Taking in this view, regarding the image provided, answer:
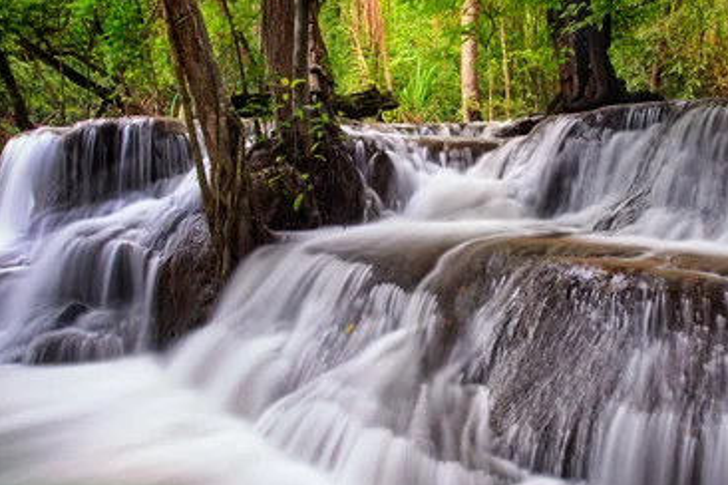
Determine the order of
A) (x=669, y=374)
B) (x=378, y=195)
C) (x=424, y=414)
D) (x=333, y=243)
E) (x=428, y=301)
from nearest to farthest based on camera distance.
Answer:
(x=669, y=374)
(x=424, y=414)
(x=428, y=301)
(x=333, y=243)
(x=378, y=195)

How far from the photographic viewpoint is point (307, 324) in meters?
4.01

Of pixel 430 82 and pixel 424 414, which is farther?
pixel 430 82

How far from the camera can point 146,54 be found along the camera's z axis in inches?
288

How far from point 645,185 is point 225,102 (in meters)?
3.61

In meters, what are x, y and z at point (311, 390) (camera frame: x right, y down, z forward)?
(-0.30, 0.88, 3.42)

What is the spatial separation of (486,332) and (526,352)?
0.29 meters

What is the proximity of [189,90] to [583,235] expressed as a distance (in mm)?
3336

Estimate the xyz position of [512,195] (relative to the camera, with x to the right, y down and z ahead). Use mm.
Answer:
(1537, -479, 5807)

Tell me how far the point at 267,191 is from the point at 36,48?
7.40 meters

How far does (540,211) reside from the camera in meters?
5.56

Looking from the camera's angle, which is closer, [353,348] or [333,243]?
[353,348]

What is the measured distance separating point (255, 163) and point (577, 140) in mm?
3196

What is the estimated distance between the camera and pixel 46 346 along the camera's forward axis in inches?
200

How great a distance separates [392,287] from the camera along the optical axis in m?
3.72

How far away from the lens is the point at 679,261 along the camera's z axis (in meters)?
3.05

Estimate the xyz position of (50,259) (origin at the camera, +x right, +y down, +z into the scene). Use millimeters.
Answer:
(-3120, 175, 5984)

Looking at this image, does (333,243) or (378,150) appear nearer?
(333,243)

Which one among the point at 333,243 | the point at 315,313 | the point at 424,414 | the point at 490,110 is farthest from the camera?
the point at 490,110

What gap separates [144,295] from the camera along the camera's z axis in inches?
211

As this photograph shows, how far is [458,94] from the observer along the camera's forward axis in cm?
1904

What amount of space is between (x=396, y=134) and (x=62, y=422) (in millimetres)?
5531

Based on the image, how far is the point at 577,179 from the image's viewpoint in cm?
544
